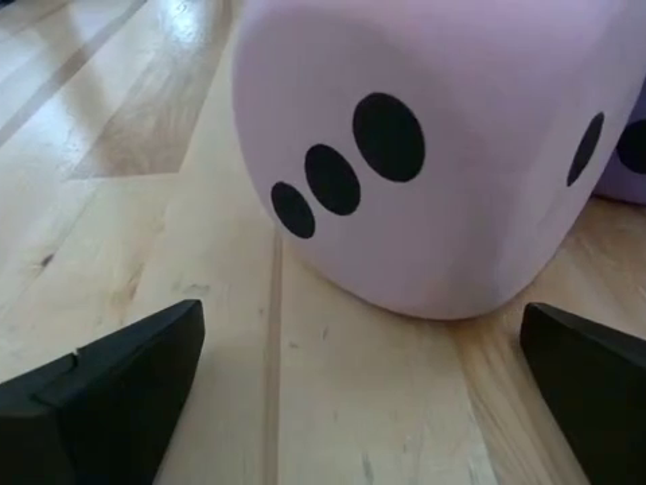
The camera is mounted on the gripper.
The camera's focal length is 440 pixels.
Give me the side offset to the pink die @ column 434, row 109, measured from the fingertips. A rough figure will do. right: 7 mm
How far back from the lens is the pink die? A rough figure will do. 69 mm
